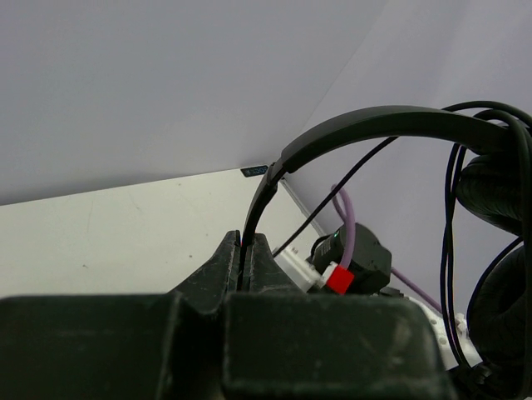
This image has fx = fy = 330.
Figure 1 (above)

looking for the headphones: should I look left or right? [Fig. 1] Right
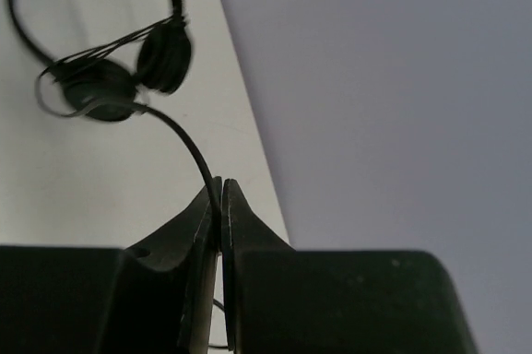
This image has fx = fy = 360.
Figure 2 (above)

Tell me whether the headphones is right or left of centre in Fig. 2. Left
